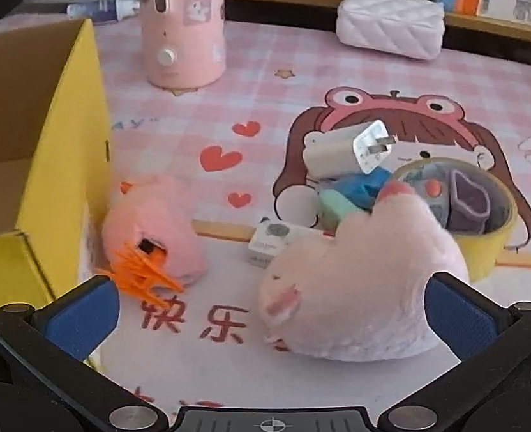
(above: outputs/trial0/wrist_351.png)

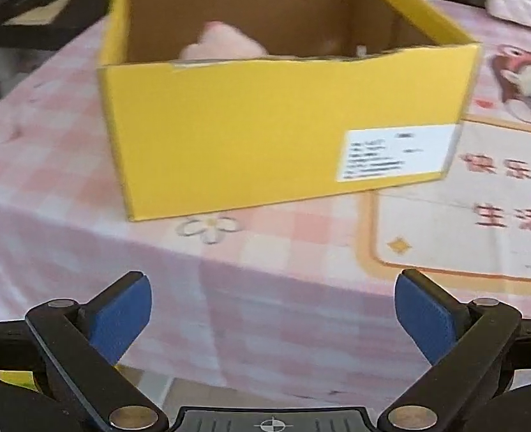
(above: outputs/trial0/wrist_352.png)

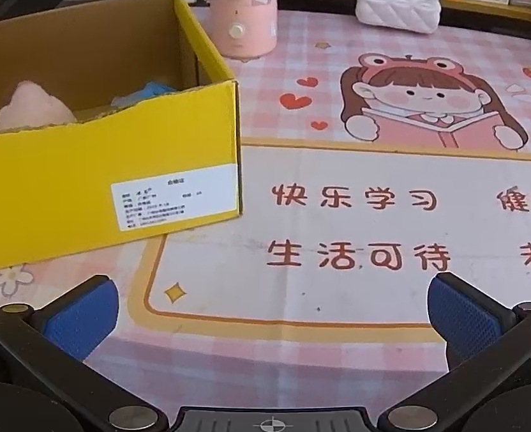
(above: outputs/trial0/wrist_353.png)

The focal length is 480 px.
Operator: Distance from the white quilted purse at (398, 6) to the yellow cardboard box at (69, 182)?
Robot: 52.3cm.
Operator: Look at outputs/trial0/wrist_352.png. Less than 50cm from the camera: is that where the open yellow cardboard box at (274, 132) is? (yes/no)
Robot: Yes.
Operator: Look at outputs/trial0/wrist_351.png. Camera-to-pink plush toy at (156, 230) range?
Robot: 25.9cm.
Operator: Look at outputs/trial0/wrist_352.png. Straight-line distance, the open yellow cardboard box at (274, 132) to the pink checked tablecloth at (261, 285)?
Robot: 9.6cm.
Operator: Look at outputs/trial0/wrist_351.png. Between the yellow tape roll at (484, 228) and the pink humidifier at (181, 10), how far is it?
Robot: 31.0cm.
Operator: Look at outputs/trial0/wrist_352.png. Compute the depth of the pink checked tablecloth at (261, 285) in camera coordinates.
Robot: 29.8cm.
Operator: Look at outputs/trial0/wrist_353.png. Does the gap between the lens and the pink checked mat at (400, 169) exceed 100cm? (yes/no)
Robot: No.
